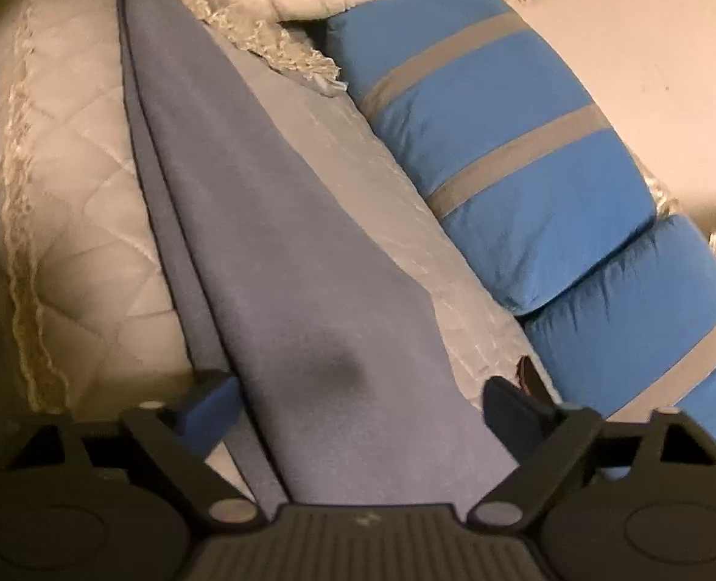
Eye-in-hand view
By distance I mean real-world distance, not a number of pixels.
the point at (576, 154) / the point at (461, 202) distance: 190 mm
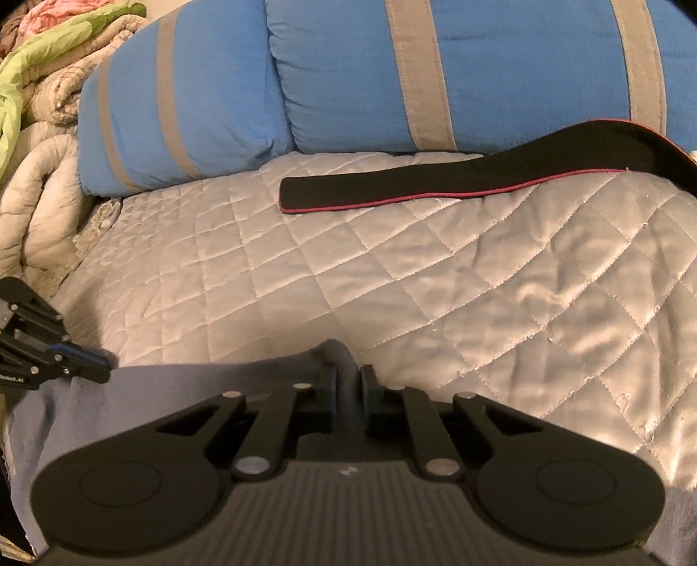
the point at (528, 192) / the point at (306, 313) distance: 189 mm
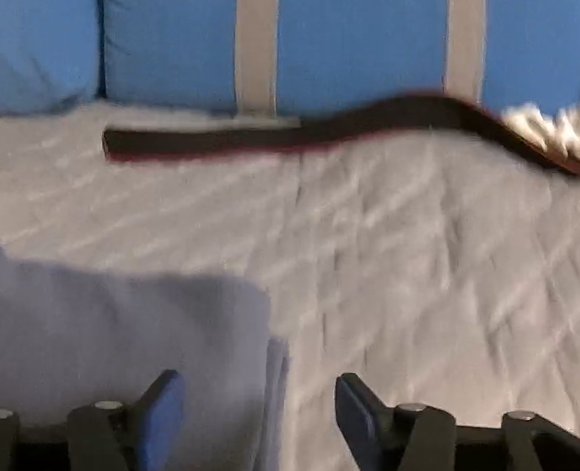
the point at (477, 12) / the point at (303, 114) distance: 222 mm
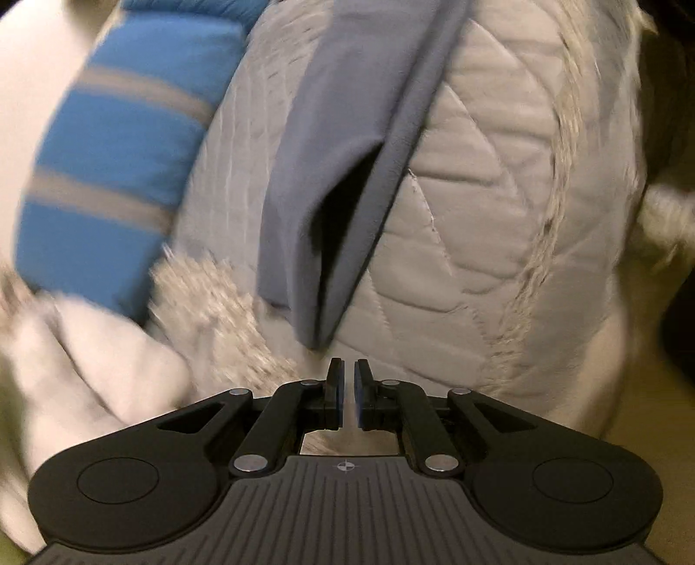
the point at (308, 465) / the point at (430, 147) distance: 168 mm
